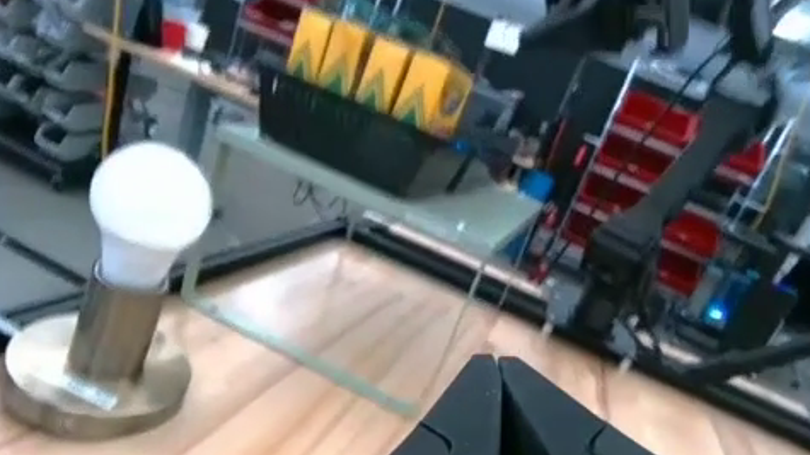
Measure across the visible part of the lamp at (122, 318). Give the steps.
Actual size ≈ 15.9 cm
Edges: (64, 436), (198, 168)
Size in pixels = √((198 - 64)² + (436 - 168)²) = 300 px
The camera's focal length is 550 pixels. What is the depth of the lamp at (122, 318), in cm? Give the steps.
Distance from the camera = focal length × actual size / size in pixels = 550 × 15.9 / 300 = 29.1 cm
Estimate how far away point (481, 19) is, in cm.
404.5
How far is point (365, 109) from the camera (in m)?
0.375
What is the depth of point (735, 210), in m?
3.778
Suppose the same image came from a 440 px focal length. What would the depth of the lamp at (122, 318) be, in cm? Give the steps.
Distance from the camera = focal length × actual size / size in pixels = 440 × 15.9 / 300 = 23.3 cm
